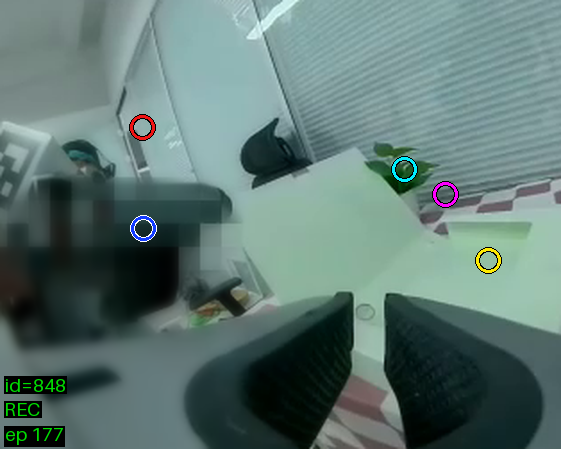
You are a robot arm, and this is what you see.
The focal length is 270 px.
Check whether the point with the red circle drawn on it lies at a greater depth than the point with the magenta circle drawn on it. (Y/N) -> Y
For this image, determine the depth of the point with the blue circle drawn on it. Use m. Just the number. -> 0.185
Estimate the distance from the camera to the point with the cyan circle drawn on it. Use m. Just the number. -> 0.563
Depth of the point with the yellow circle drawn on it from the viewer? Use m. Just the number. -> 0.347
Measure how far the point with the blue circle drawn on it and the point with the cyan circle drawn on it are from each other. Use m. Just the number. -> 0.545
